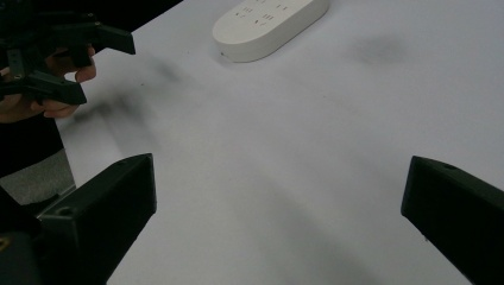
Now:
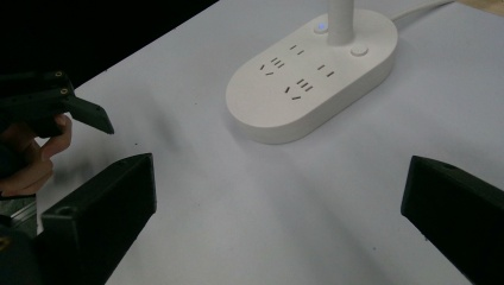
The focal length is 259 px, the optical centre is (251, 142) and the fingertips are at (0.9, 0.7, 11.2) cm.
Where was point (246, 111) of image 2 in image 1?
[227, 36]
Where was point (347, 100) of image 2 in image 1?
[299, 26]
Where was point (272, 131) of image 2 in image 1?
[247, 45]
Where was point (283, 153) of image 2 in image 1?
[257, 65]
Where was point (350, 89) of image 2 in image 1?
[299, 16]
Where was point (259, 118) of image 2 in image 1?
[237, 38]
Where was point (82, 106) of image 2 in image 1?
[110, 29]
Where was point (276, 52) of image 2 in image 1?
[246, 4]
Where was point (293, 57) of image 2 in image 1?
[258, 4]
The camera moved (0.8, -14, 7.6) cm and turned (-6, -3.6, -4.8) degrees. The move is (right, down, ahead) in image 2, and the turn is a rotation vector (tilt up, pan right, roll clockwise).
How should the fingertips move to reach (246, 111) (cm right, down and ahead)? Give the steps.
Same point in image 1: (227, 36)
Lens distortion: small
Corrected for the turn = (227, 36) rotated by (6, 3.6, 4.8) degrees = (253, 2)
Parallax in y = 2 − 111 = -109 px
Pixels from centre = 2 − 142 = -140 px
Depth = (focal length × move down − pixels from centre × move ahead) ÷ parallax = (259 × (-14) − (-140) × 7.6) ÷ (-109) = (-3626 − (-1064)) ÷ (-109) = -2562 ÷ (-109) = 23.5 cm
Right of the camera = (x − centre x) × depth ÷ focal length = (246 − 251) × 23.5 ÷ 259 = -0.5 cm
Down from the camera = (y − centre y) × depth ÷ focal length = (111 − 142) × 23.5 ÷ 259 = -2.8 cm
From the fingertips = (right, down, depth) − fingertips = (-0.5, -2.8, 23.5) − (0.9, 0.7, 11.2) = (-1.4, -3.5, 12.3) cm
Would the fingertips close on that exact spot? no
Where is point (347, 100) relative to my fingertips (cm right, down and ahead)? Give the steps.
Same point in image 1: (299, 26)
Lens distortion: small
Corrected for the turn = (299, 26) rotated by (6, 3.6, 4.8) degrees = (331, -5)
Parallax in y = -5 − 100 = -105 px
Pixels from centre = -5 − 142 = -147 px
Depth = (focal length × move down − pixels from centre × move ahead) ÷ parallax = (259 × (-14) − (-147) × 7.6) ÷ (-105) = (-3626 − (-1117.2)) ÷ (-105) = -2508.8 ÷ (-105) = 23.9 cm
Right of the camera = (x − centre x) × depth ÷ focal length = (347 − 251) × 23.9 ÷ 259 = 8.9 cm
Down from the camera = (y − centre y) × depth ÷ focal length = (100 − 142) × 23.9 ÷ 259 = -3.9 cm
From the fingertips = (right, down, depth) − fingertips = (8.9, -3.9, 23.9) − (0.9, 0.7, 11.2) = (8.0, -4.6, 12.7) cm
Would the fingertips close on that exact spot? no
